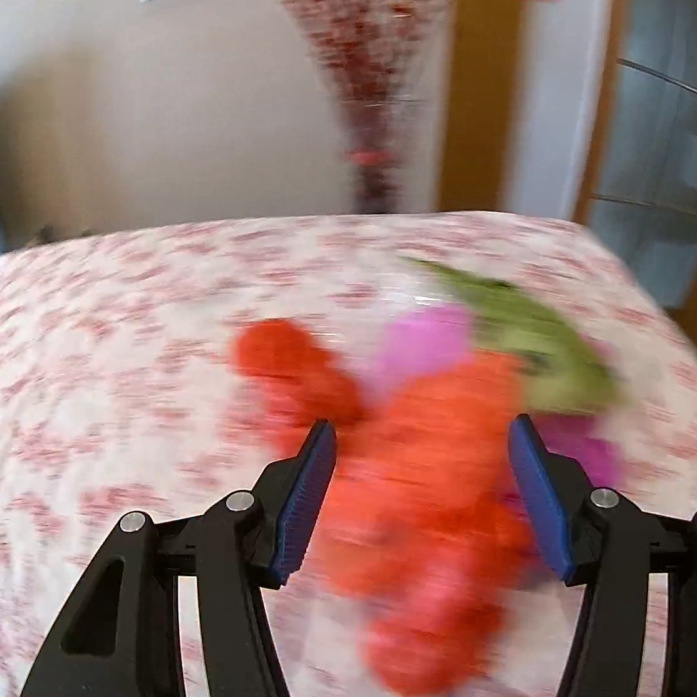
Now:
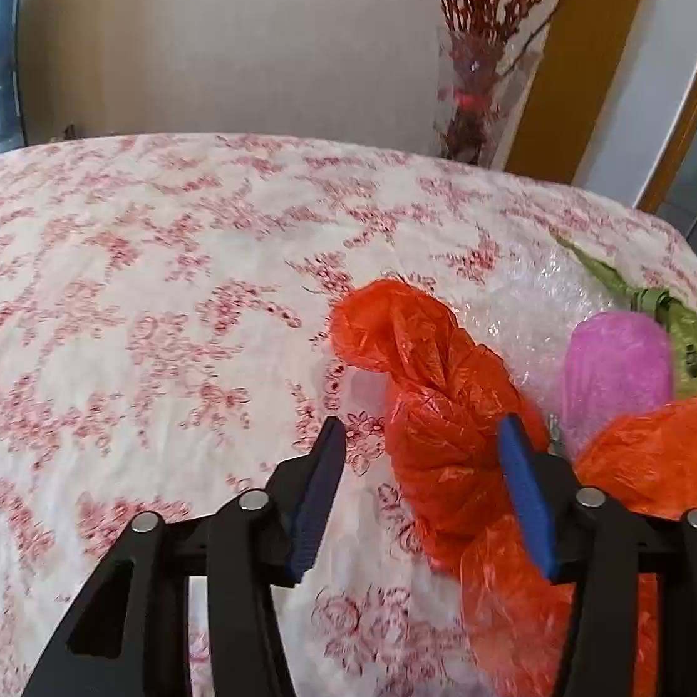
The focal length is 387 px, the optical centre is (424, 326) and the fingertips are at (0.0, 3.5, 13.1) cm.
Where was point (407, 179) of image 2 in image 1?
[313, 238]
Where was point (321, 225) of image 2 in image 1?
[242, 288]
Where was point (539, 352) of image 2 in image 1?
[403, 356]
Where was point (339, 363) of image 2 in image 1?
[252, 383]
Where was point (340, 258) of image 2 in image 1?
[255, 311]
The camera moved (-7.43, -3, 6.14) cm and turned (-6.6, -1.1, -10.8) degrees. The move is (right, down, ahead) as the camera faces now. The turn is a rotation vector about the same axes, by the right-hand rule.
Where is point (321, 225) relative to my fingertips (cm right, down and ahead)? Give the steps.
Match in image 1: (242, 288)
Lens distortion: too large to triangulate
Estimated depth ≈ 25.8 cm
Right of the camera ≈ -7.2 cm
Down from the camera ≈ -7.1 cm
Offset = (right, down, depth) - fingertips = (-7.2, -7.1, 25.8) - (0.0, 3.5, 13.1) = (-7.2, -10.6, 12.7) cm
Between the fingers? no
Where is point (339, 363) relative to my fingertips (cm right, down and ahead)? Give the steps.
Match in image 1: (252, 383)
Lens distortion: too large to triangulate
Estimated depth ≈ 18.4 cm
Right of the camera = (x - centre x) × depth / focal length = (339 - 424) × 18.4 / 387 = -4.0 cm
Down from the camera = (y - centre y) × depth / focal length = (363 - 326) × 18.4 / 387 = 1.8 cm
Offset = (right, down, depth) - fingertips = (-4.0, 1.8, 18.4) - (0.0, 3.5, 13.1) = (-4.0, -1.7, 5.3) cm
Between the fingers? no
